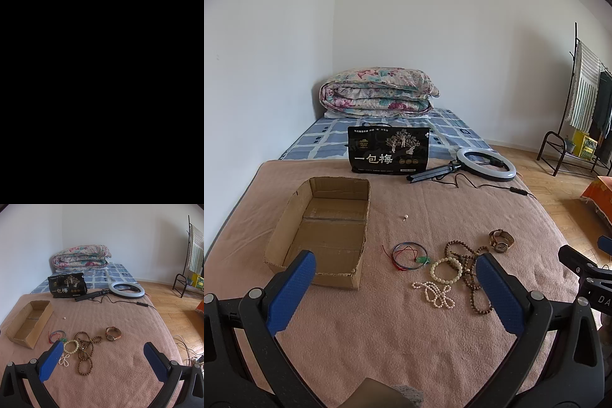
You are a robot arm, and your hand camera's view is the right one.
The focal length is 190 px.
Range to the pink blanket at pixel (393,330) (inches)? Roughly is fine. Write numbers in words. ten inches
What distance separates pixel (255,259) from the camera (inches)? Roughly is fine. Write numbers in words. twelve inches
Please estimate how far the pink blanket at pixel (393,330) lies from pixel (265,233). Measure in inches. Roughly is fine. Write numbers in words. fourteen inches
